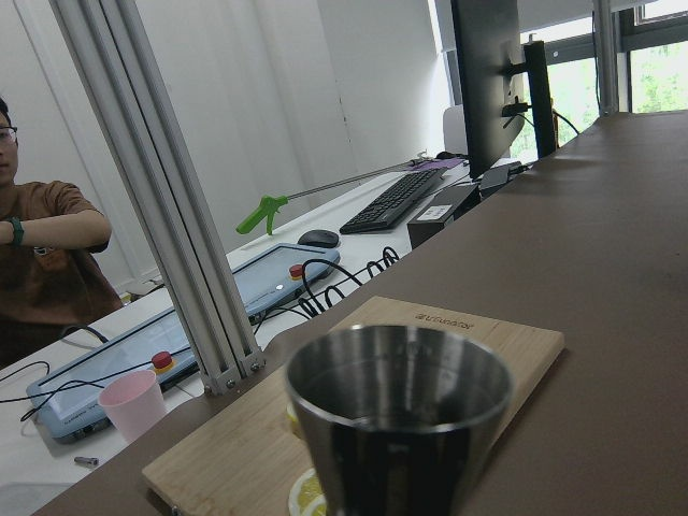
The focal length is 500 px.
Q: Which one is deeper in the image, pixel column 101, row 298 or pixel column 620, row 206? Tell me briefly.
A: It's pixel column 101, row 298.
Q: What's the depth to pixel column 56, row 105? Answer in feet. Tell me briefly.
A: Looks like 7 feet.
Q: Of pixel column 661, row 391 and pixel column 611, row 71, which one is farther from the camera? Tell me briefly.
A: Pixel column 611, row 71.
